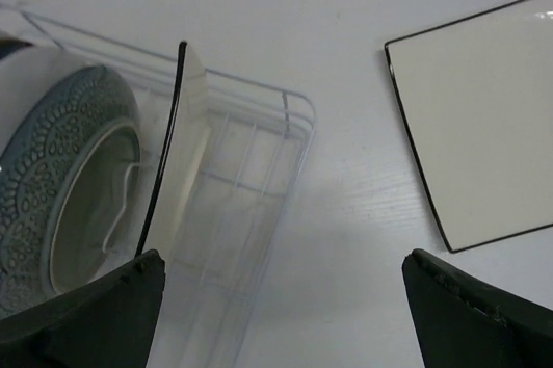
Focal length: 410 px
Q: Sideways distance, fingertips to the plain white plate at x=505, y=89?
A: Right: 8.6 in
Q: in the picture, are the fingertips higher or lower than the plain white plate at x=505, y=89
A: Lower
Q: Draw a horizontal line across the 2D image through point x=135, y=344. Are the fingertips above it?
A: Yes
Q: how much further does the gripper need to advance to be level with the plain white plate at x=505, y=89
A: Roughly 10.2 in
